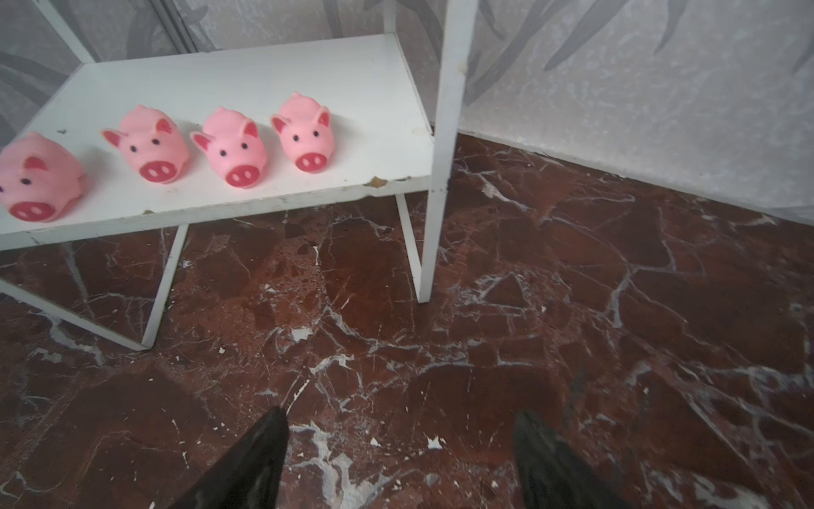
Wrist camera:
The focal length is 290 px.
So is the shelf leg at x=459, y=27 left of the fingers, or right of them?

right

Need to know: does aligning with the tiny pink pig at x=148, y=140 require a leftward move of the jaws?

yep

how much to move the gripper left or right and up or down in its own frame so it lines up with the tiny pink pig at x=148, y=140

left by 0.138 m / up by 0.069 m

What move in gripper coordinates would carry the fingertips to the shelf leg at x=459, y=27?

right by 0.027 m / up by 0.112 m / forward by 0.078 m

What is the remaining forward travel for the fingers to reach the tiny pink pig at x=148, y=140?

approx. 0.113 m

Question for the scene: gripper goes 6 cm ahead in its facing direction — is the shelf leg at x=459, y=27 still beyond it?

yep

